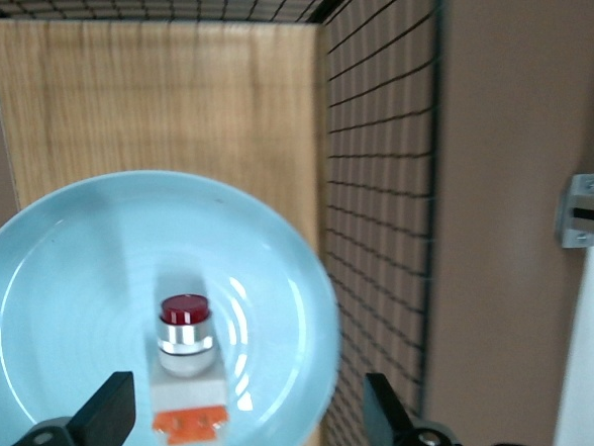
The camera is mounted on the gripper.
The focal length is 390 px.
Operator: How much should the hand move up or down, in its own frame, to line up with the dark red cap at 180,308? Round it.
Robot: Move 3 cm up.
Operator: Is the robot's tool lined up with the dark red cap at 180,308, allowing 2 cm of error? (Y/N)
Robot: N
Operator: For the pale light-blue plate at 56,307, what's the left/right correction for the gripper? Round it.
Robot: Approximately 10 cm to the left.
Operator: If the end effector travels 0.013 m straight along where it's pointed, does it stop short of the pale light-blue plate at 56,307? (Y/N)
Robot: Y
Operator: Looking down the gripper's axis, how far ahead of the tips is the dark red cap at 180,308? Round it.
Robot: Estimated 2 cm.
